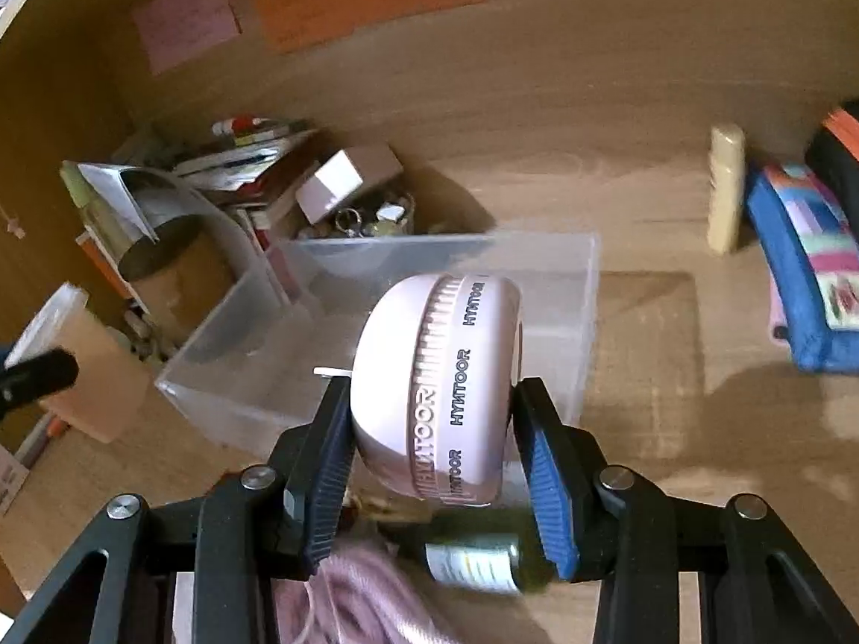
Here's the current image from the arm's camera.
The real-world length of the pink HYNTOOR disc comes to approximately 0.06 metres.
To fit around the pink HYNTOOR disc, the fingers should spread 0.04 metres.
